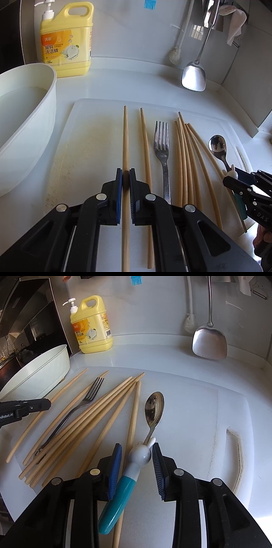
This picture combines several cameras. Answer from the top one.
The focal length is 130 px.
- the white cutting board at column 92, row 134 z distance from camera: 0.177m
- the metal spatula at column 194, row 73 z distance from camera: 0.336m
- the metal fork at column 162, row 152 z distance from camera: 0.177m
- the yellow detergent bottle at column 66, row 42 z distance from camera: 0.214m
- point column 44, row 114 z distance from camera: 0.117m
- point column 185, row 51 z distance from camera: 0.347m
